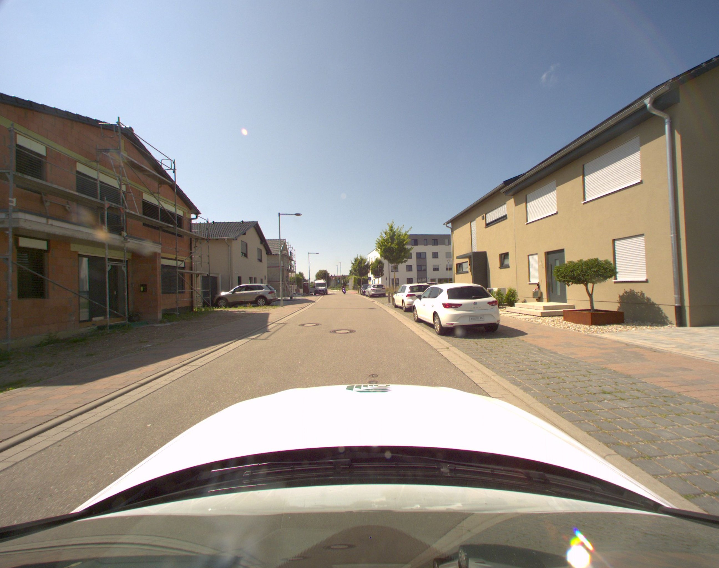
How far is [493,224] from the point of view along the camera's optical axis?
15.9 metres

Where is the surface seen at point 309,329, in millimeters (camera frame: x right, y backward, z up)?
(-1860, -9143, -1596)

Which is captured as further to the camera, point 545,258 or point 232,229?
point 232,229

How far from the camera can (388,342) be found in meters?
6.93

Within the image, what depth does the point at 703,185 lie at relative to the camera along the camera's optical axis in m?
6.95

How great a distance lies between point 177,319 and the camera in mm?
12159

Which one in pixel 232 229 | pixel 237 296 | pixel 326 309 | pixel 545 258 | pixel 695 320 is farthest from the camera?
pixel 232 229

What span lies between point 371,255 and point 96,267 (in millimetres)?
62759

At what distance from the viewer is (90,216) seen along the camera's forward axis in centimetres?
950

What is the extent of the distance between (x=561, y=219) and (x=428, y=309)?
7188 millimetres

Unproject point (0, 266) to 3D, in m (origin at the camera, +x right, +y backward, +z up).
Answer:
(-9.36, -6.92, 0.39)

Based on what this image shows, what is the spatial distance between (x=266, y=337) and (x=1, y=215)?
690 cm

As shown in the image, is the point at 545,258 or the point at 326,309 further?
the point at 326,309

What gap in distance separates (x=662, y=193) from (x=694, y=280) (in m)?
2.42

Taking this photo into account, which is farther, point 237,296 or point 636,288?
point 237,296

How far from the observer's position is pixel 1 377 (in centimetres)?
496

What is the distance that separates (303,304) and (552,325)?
1675cm

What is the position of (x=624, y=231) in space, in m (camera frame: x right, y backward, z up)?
(8.12, -8.41, 1.59)

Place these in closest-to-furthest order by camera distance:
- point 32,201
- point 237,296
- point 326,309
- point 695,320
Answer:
point 695,320
point 32,201
point 326,309
point 237,296

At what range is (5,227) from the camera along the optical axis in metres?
6.54

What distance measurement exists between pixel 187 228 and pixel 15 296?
347 inches

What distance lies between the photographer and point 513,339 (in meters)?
6.65

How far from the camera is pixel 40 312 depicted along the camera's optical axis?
7774mm
